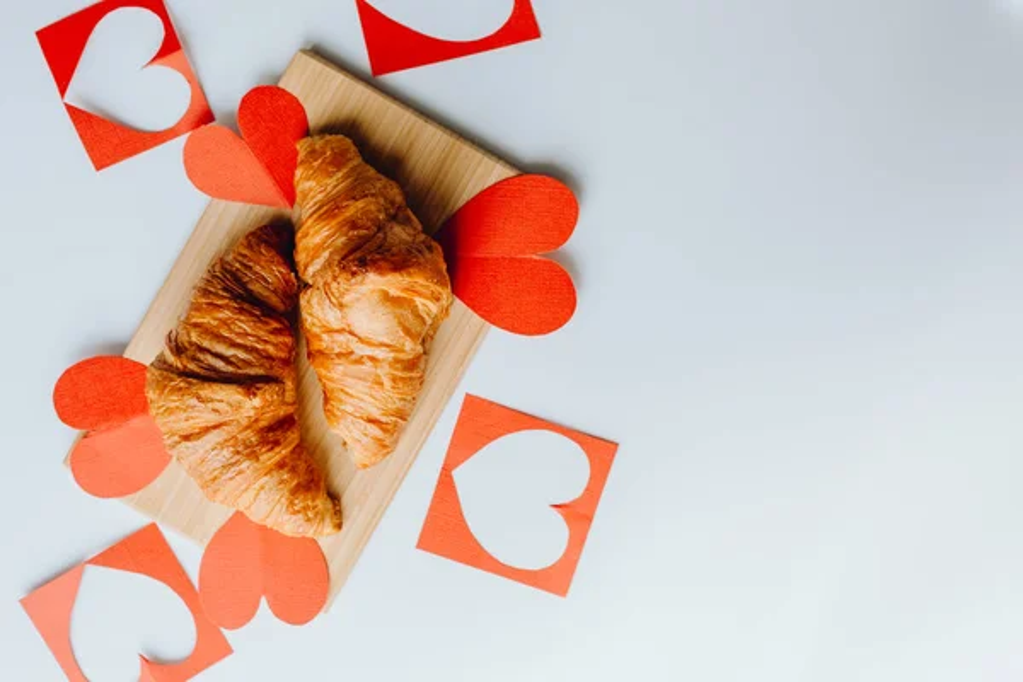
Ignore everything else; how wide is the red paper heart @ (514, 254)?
Probably around 7.6 cm.
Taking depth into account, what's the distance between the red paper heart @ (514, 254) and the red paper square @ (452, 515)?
That's roughly 13.7 cm.
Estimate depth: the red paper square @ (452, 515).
That's 53.7 cm.
